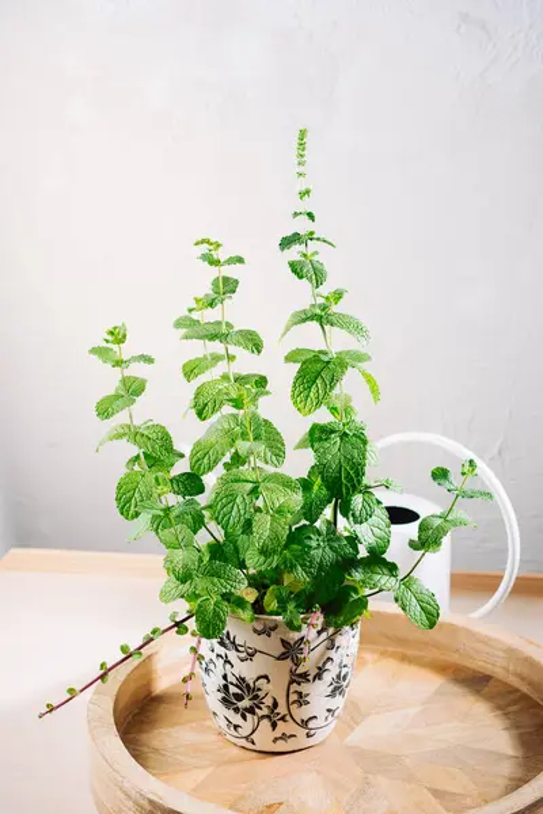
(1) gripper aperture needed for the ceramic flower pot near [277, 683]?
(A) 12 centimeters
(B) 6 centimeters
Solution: A
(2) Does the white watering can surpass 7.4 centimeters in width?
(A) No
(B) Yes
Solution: B
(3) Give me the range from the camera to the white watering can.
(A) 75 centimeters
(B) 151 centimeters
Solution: B
